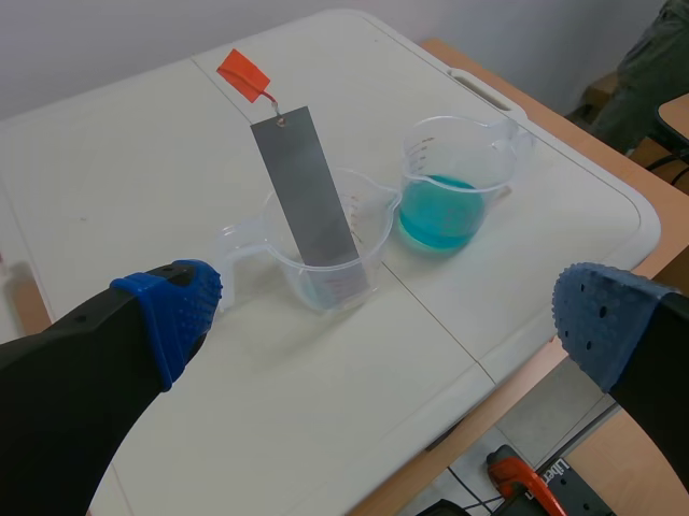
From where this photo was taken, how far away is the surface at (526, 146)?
roughly 0.46 metres
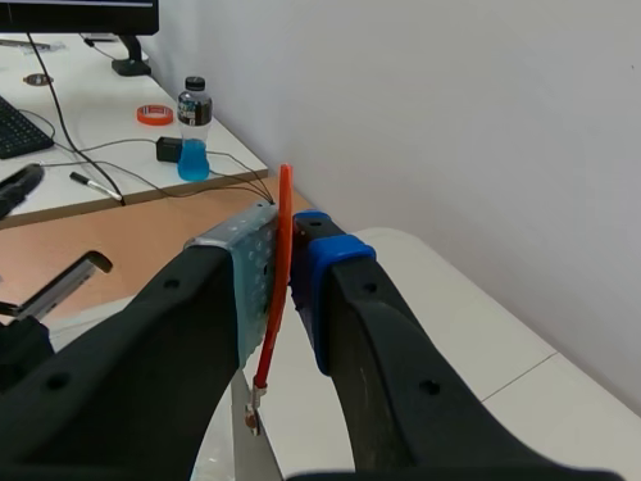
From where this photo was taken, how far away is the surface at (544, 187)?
roughly 0.66 metres
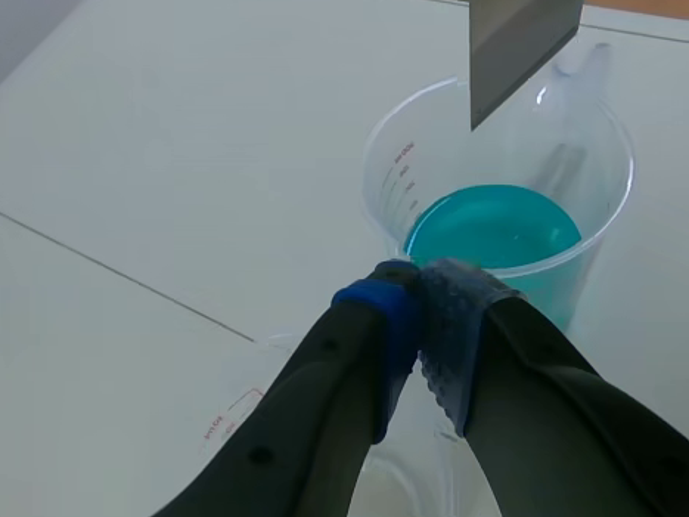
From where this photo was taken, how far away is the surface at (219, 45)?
roughly 0.43 metres
